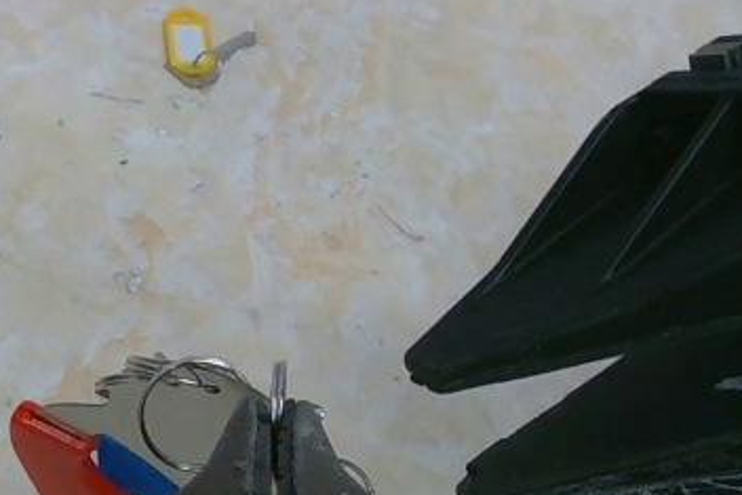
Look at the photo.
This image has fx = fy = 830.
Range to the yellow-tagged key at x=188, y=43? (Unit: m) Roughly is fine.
0.40 m
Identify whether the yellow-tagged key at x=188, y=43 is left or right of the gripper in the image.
left
